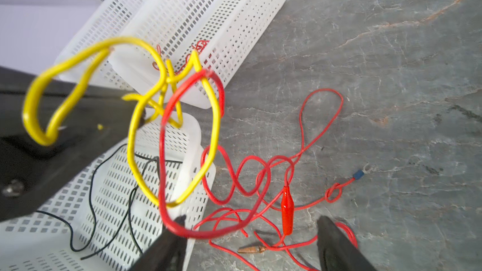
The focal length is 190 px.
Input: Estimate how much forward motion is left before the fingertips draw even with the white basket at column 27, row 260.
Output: 11.6 centimeters
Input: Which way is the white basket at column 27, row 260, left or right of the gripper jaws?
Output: left
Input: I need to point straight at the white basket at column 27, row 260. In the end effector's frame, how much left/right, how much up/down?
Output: left by 35.2 centimeters, down by 23.6 centimeters
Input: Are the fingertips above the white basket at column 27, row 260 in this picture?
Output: yes
